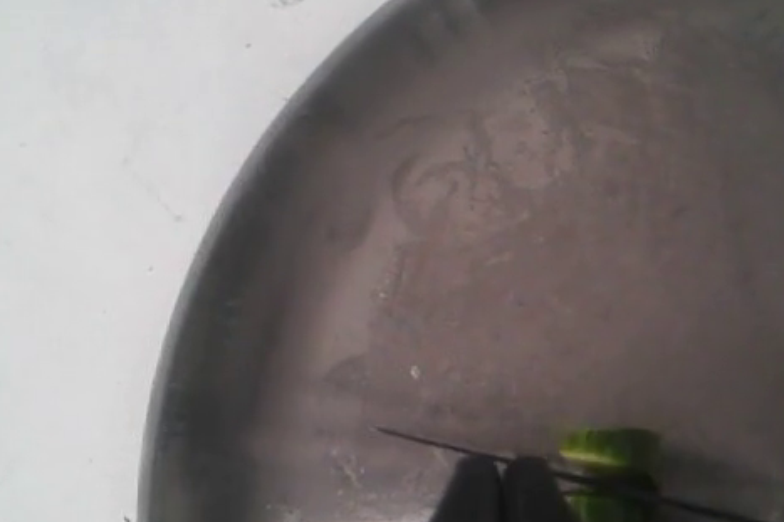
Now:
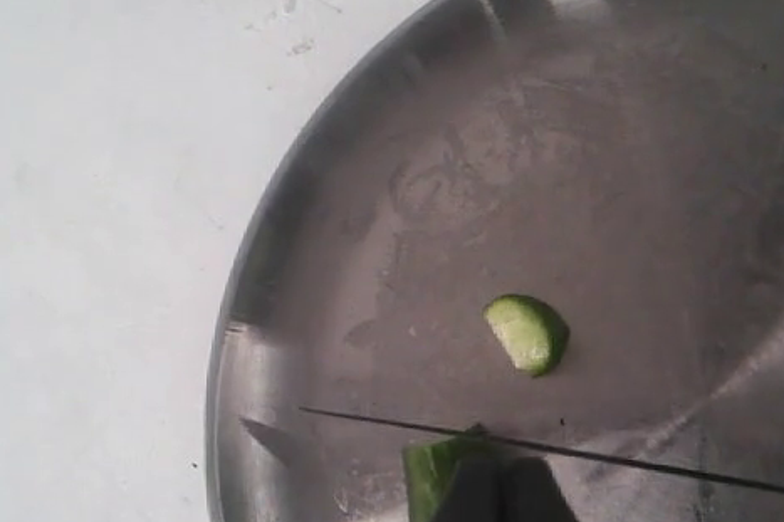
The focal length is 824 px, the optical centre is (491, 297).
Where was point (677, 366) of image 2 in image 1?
[757, 434]
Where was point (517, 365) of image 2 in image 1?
[548, 422]
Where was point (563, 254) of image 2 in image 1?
[611, 281]
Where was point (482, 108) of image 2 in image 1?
[514, 91]
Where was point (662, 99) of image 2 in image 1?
[745, 91]
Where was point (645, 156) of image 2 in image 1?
[721, 162]
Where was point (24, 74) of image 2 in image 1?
out of view
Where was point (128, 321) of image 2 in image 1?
[51, 339]
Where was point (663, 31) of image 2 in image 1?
[750, 4]
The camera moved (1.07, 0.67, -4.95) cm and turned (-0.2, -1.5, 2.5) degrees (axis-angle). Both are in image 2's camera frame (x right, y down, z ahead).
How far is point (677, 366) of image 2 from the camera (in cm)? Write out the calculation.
Match in image 1: (757, 434)
Lens distortion: small
Without the rotation = (757, 434) rotated by (0.2, 1.5, -2.5) degrees = (787, 420)
Parallax in x = 787 - 677 = 110 px
Pixels from centre = 787 - 491 = 296 px
Depth = (focal length · move right - pixels from centre · move ahead) / parallax = (824 · 1.07 - 296 · (-4.95)) / 110 = (881.68 - (-1465.2)) / 110 = 2346.88 / 110 = 21.3 cm
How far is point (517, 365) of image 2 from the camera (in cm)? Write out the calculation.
Match in image 1: (548, 422)
Lens distortion: small
Without the rotation = (548, 422) rotated by (0.2, 1.5, -2.5) degrees = (575, 416)
Parallax in x = 575 - 517 = 58 px
Pixels from centre = 575 - 491 = 84 px
Depth = (focal length · move right - pixels from centre · move ahead) / parallax = (824 · 1.07 - 84 · (-4.95)) / 58 = (881.68 - (-415.8)) / 58 = 1297.48 / 58 = 22.4 cm
